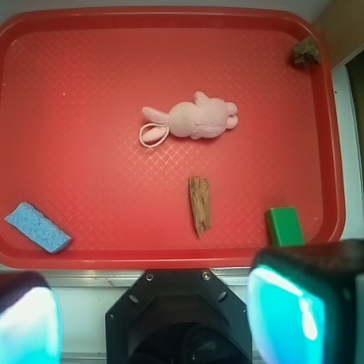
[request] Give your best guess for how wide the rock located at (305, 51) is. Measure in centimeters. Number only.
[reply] 3.0
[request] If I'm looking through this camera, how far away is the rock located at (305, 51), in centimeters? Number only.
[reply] 28.9
